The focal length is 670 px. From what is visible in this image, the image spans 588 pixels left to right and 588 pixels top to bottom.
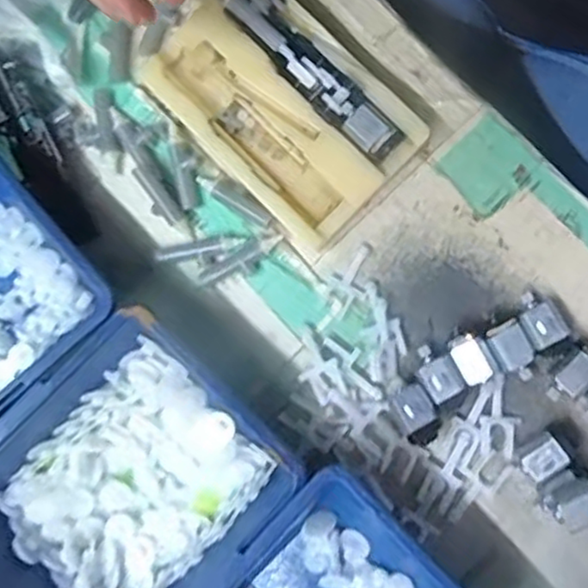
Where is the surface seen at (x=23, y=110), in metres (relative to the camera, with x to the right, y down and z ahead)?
(-0.150, -0.104, 0.373)

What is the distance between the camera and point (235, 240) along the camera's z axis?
14.41 inches

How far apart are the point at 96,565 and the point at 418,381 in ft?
0.59

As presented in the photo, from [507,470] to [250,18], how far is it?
270 mm

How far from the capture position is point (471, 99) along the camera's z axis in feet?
1.15

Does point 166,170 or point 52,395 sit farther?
point 166,170

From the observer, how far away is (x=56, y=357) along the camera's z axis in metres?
0.33

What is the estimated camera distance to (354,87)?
339mm

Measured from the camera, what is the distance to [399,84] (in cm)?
35.6

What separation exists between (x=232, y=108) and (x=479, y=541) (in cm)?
25.9

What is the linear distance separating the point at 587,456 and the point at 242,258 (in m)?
0.20

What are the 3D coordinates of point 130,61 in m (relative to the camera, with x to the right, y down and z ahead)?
(-0.094, -0.137, 0.380)

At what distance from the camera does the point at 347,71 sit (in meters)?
0.34

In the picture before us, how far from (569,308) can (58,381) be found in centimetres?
25.6

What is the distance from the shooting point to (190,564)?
345 millimetres

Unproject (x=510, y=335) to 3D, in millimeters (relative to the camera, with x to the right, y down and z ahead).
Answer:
(110, 19, 337)

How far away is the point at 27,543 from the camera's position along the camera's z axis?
0.35 m

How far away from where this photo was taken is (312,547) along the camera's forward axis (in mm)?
361
